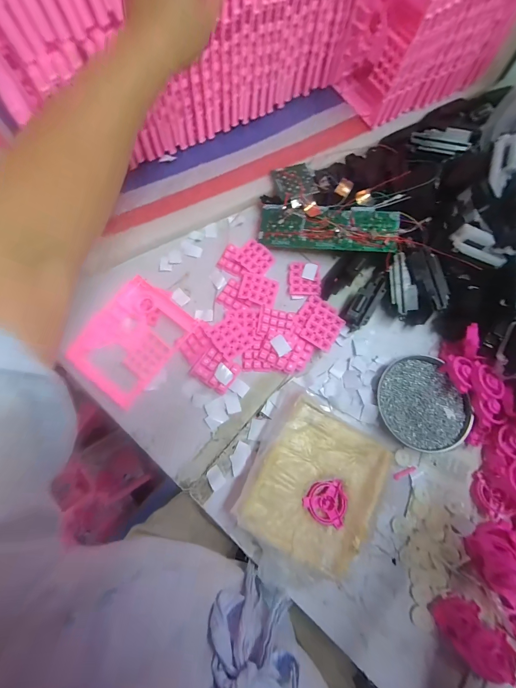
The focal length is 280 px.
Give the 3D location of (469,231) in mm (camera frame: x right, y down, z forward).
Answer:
(311, -166, 404)

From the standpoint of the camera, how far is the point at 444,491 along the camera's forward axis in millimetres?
386

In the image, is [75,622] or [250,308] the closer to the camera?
[75,622]

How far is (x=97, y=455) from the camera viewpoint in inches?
28.04

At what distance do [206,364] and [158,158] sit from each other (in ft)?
1.29

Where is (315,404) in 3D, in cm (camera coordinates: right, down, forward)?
(8.1, 8.5, 38.9)

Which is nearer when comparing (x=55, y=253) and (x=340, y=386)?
(x=55, y=253)

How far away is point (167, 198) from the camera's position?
0.48m

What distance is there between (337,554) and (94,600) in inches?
11.03

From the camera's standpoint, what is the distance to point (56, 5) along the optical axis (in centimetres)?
31.1

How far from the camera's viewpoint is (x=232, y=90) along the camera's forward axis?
46.9 cm

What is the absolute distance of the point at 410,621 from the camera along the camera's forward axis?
343 millimetres

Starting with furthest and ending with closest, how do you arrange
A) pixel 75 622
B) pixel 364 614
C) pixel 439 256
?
pixel 439 256
pixel 364 614
pixel 75 622

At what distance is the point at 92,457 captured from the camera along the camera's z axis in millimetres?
707

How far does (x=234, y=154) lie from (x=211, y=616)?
658 millimetres

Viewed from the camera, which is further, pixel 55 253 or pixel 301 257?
pixel 301 257

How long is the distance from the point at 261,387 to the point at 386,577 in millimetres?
293

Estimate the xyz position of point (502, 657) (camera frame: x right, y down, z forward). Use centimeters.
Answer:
(28.4, 36.3, 31.9)

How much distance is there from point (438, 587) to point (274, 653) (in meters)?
0.24

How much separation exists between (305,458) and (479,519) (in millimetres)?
254

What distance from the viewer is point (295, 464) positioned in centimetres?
36.7

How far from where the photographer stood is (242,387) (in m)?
0.41

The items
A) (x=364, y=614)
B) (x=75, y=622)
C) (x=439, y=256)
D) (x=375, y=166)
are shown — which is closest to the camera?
(x=75, y=622)
